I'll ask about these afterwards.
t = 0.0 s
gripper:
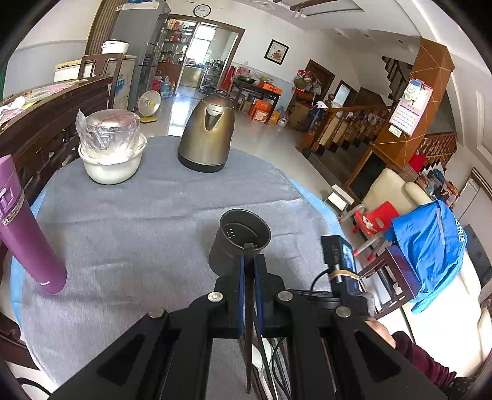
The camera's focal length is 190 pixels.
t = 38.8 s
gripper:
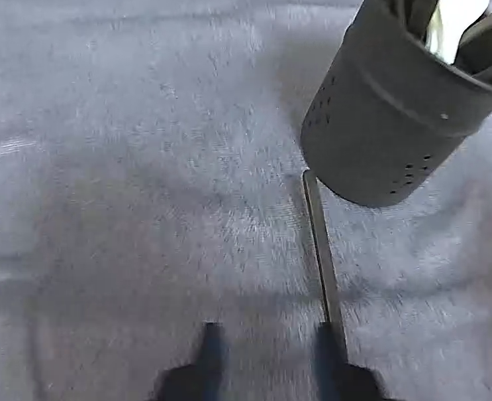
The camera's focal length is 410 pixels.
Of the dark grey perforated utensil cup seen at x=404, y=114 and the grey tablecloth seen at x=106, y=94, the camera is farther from the grey tablecloth.
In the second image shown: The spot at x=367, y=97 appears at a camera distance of 146 mm.
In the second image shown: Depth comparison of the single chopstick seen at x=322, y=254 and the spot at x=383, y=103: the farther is the single chopstick seen at x=322, y=254.
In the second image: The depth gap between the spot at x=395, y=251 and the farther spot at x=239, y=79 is 33 mm.
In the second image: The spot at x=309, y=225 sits 180 mm from the camera.
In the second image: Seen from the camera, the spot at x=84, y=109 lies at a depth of 187 mm.
